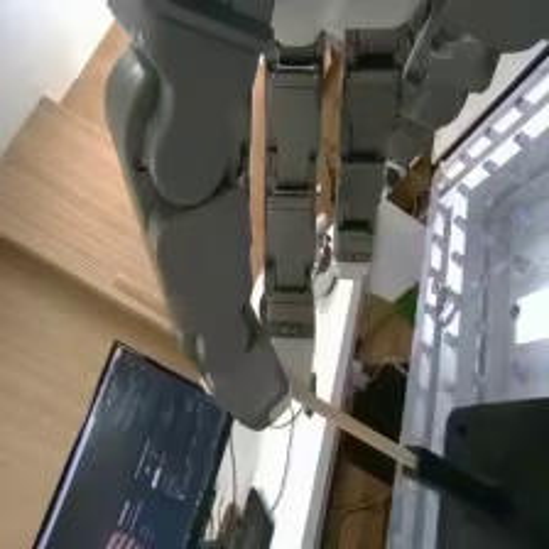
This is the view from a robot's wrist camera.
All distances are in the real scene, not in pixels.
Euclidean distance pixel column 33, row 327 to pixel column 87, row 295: 0.4 m
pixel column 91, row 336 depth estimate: 2.4 m
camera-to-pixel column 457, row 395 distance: 0.2 m
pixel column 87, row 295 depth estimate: 2.4 m
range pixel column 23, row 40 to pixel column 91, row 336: 1.5 m
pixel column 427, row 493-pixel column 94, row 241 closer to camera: pixel column 427, row 493
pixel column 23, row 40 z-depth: 2.1 m
